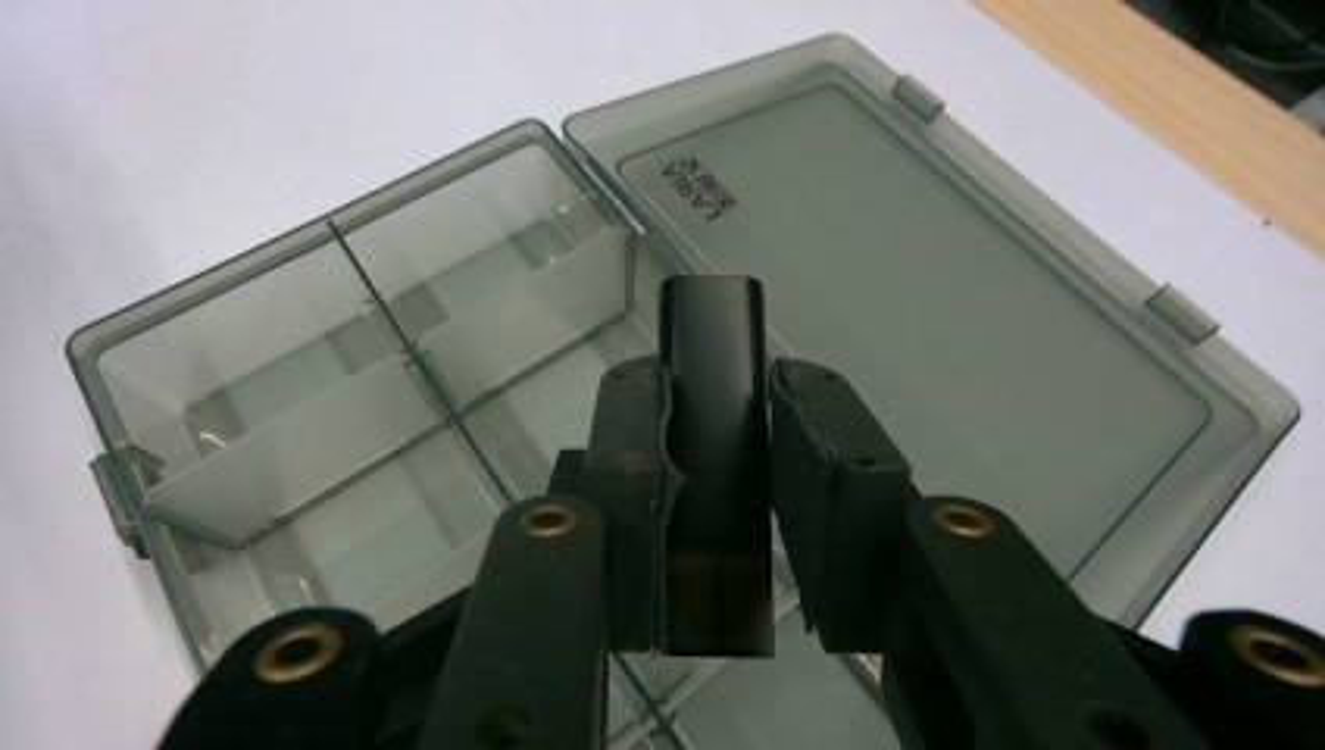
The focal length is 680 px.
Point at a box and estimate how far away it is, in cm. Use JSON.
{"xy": [342, 392], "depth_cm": 15.5}
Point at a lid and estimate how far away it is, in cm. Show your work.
Position in the image: (1070, 404)
Edges: (673, 86), (1215, 524)
Apparent span = √((1215 − 673)² + (524 − 86)²) = 697 px
Actual span ≈ 22.4 cm
Distance = focal length × actual span / apparent span = 680 × 22.4 / 697 = 21.9 cm
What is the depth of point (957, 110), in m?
0.266
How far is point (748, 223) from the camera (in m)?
0.230
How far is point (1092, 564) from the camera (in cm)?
18.5
